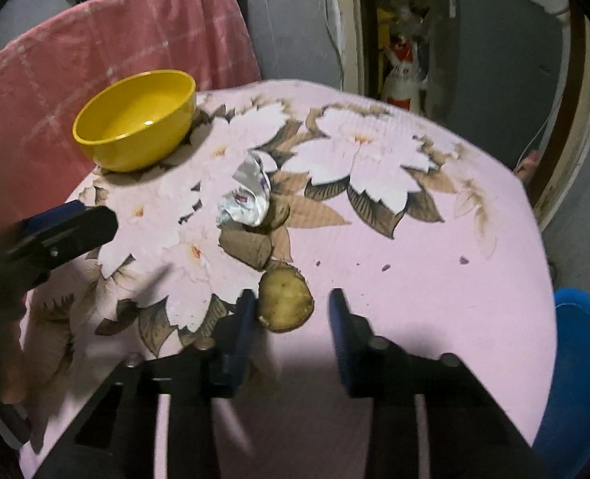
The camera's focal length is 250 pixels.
Q1. Farther one, the yellow bowl at (135, 154) or point (256, 196)?
A1. The yellow bowl at (135, 154).

Q2. Looking at this photo, what's the depth of the crumpled foil wrapper at (246, 198)? No need to be exact. Say it as you would aloud.
A2. Fifteen centimetres.

Q3. Estimate how far from the lens the round yellow-brown scrap at (286, 306) is. No need to be exact. Say it as you would aloud.
A3. Twelve centimetres.

Q4. which is nearer, point (369, 204) or the pink floral tablecloth at (414, 282)
A4. The pink floral tablecloth at (414, 282).

Q5. Quick one: depth of the curled brown scrap at (246, 244)? No need to be exact. Say it as you would aloud.
A5. Fourteen centimetres.

Q6. Is point (466, 199) nearer than 20 centimetres to the camera or not? Write 1 for yes and 0 for no.
A6. 1

Q7. How far is point (263, 219) from me, looking through this camera? No need to be exact. Say it as you would aloud.
A7. Fifteen centimetres.

